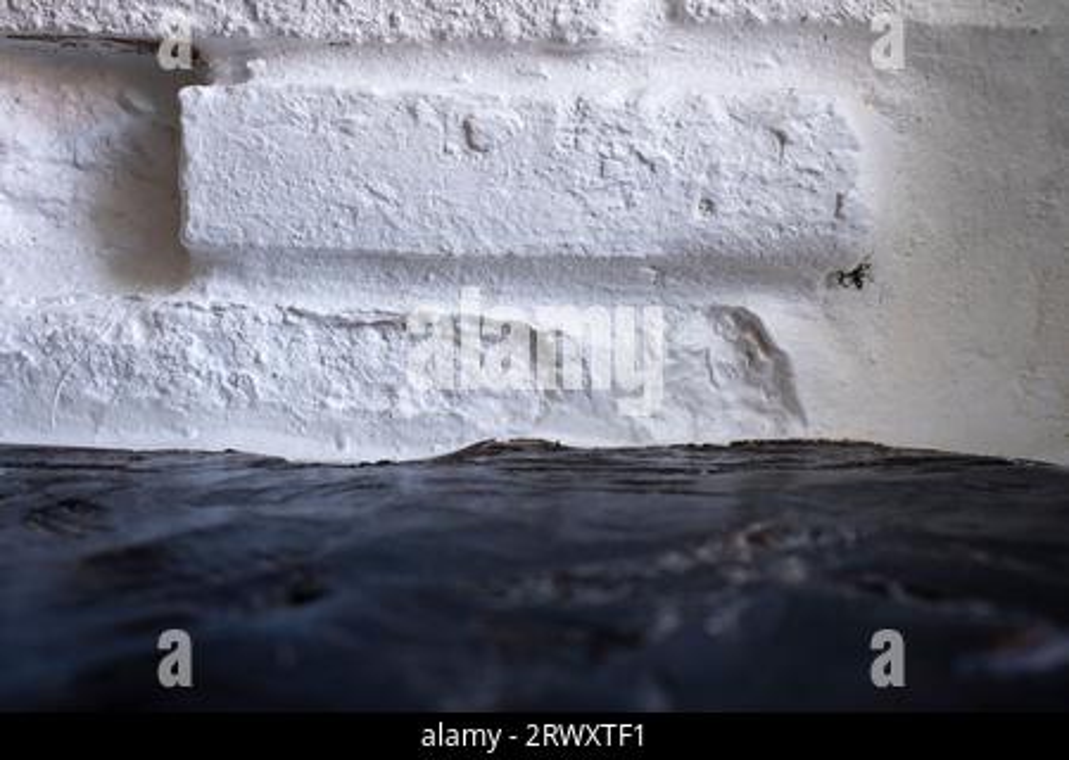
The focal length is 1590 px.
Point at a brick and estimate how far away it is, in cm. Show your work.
Pixel: (519, 176)
Endpoints: (186, 167), (856, 181)
Apparent span = sqrt((856 - 186)^2 + (181 - 167)^2) = 670 px
Real span ≈ 22.0 cm
Distance from the camera = focal length * real span / apparent span = 1590 * 22.0 / 670 = 52.2 cm
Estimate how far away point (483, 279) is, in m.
0.531
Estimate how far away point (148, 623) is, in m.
0.344
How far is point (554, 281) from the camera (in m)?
0.531
